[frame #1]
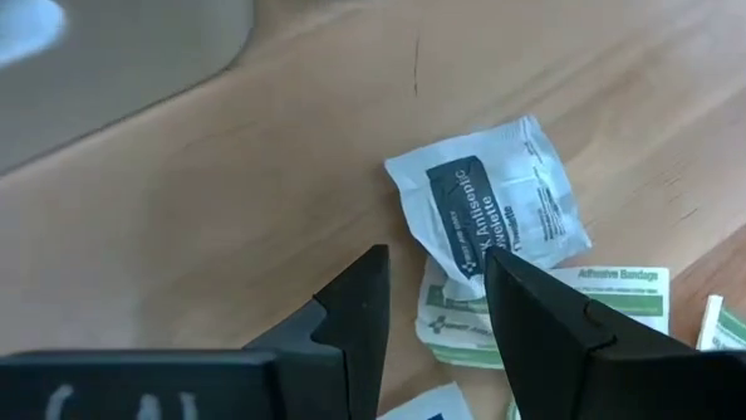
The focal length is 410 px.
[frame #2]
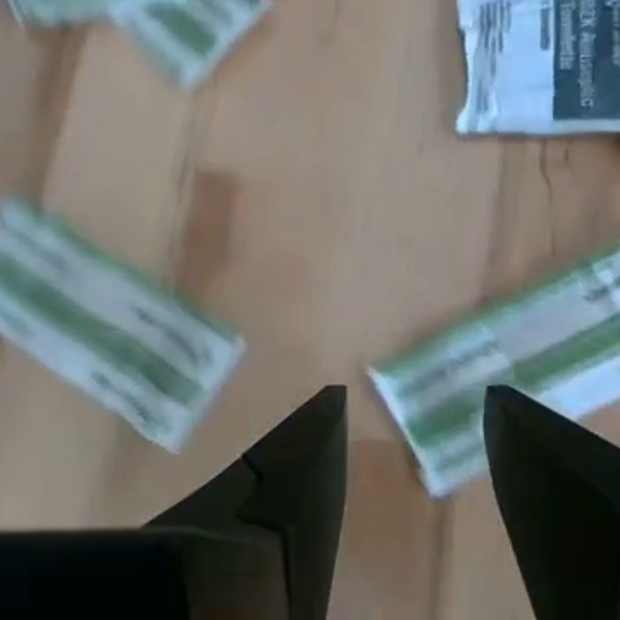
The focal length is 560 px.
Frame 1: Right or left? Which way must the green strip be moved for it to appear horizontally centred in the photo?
left
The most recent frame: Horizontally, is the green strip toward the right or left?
left
